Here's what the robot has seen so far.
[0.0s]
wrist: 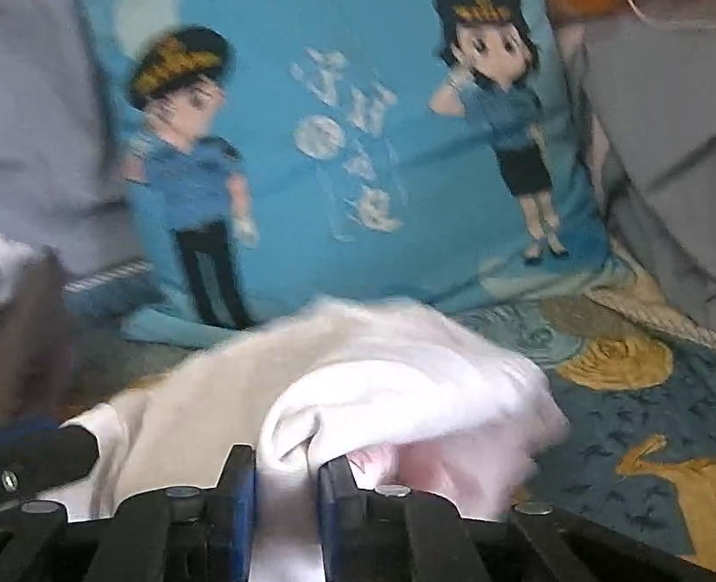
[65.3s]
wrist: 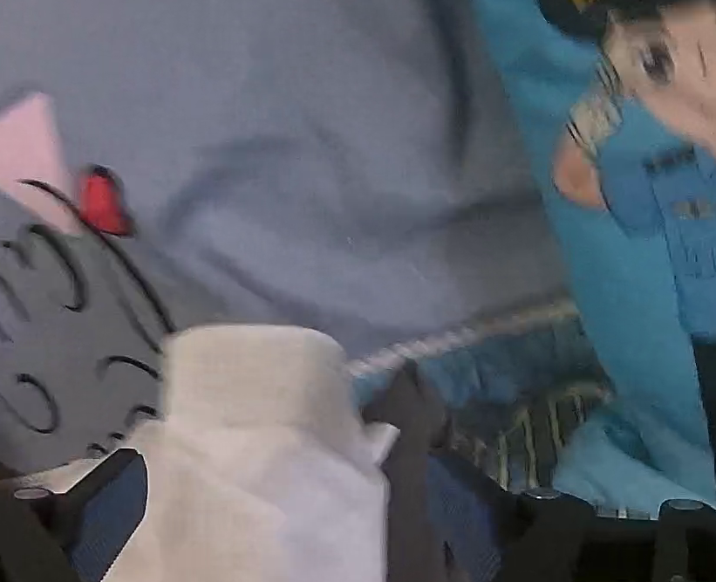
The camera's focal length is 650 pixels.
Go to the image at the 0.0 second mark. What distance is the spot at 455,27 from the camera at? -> It's about 0.481 m away.
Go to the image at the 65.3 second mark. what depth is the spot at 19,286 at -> 0.445 m, roughly.
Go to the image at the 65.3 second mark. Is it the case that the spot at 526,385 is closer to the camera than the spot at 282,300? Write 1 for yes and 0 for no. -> 1
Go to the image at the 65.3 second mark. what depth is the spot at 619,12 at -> Maybe 0.201 m.
